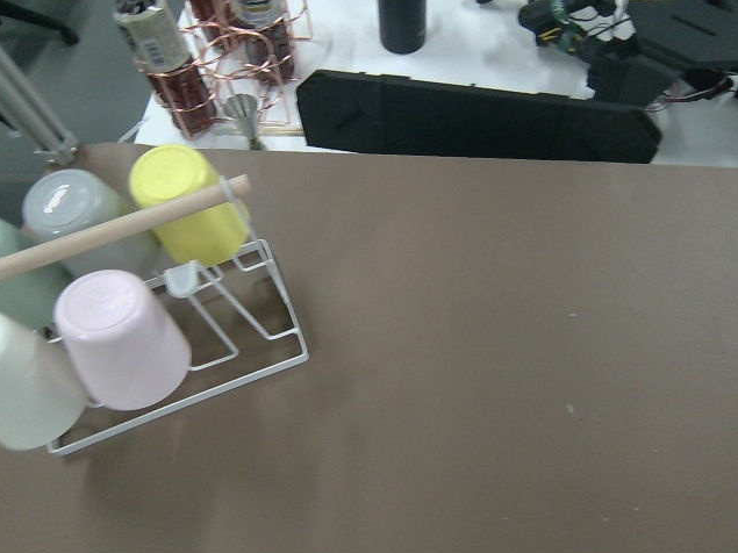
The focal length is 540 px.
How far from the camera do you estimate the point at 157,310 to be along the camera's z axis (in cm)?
35.5

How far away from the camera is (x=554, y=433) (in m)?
0.437

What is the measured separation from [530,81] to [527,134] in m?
0.224

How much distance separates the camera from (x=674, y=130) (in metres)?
0.706

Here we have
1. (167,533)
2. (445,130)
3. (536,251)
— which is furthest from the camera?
(445,130)

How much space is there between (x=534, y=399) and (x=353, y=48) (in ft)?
1.950

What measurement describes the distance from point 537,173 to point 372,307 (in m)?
0.226

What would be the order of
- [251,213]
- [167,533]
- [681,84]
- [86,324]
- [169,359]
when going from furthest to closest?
[681,84], [251,213], [167,533], [169,359], [86,324]

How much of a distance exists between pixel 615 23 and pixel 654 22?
99 millimetres

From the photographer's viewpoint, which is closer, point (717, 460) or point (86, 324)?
point (86, 324)

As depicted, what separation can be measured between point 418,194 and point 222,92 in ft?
1.190

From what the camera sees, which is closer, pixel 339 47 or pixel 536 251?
pixel 536 251

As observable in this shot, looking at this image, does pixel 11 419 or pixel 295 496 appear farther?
pixel 295 496

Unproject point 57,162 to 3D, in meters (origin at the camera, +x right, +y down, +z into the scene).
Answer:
(-0.327, -0.120, 0.568)

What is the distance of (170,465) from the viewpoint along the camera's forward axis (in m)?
0.443

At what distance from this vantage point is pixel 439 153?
63.6cm

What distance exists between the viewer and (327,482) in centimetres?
43.0

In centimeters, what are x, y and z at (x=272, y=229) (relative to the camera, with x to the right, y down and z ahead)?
(-9.7, -4.7, 54.6)

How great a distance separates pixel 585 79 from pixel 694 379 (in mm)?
474

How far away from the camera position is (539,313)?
0.487 meters

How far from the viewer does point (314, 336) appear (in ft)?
1.605

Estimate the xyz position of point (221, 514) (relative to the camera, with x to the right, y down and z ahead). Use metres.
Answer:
(-0.116, 0.187, 0.423)

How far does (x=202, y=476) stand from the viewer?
0.437 metres
